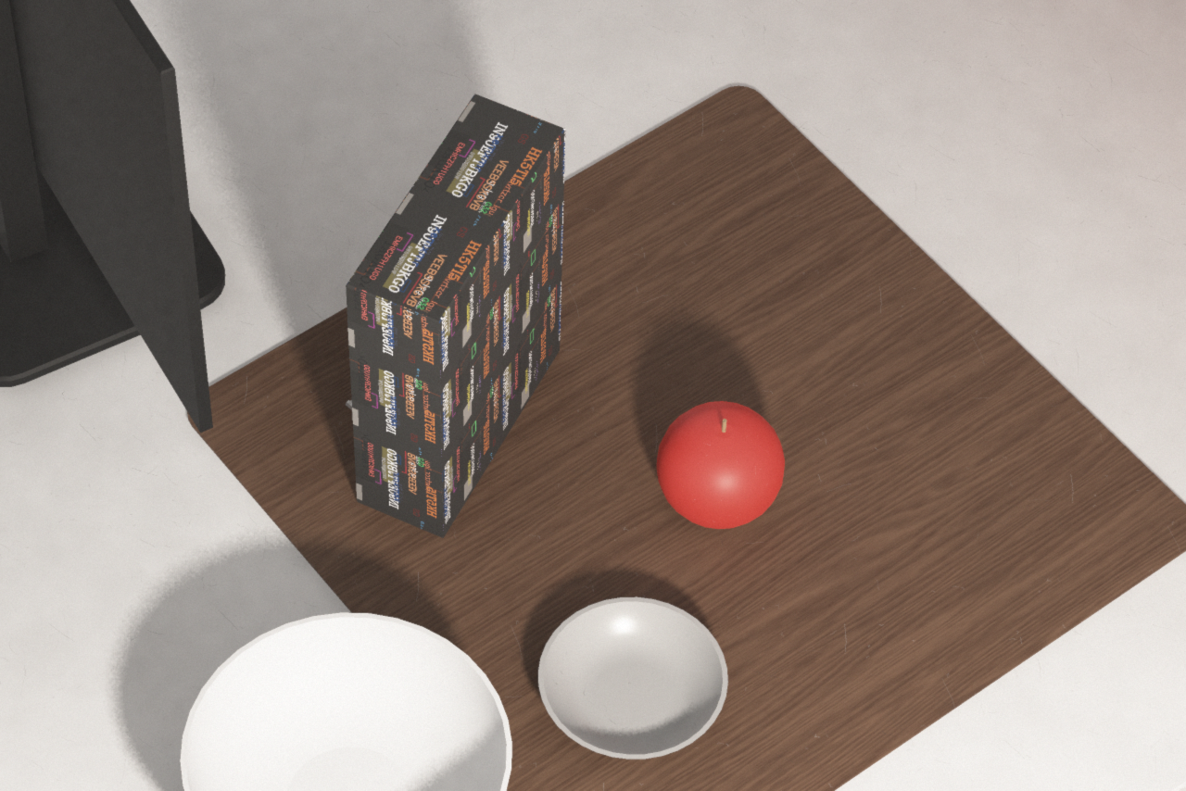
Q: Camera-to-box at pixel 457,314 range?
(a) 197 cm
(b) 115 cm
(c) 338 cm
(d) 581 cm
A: a
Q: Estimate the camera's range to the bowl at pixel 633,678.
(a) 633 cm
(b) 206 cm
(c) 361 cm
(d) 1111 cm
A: b
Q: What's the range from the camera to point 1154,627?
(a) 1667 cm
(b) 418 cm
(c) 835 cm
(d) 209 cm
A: d
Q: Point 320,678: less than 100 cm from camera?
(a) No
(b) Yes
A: a
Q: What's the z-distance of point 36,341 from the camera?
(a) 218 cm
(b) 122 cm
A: a
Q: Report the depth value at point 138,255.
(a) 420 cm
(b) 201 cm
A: b
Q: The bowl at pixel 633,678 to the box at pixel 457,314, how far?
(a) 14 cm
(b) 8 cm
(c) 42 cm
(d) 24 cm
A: d
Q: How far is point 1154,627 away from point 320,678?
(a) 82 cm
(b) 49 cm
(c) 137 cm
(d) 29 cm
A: b
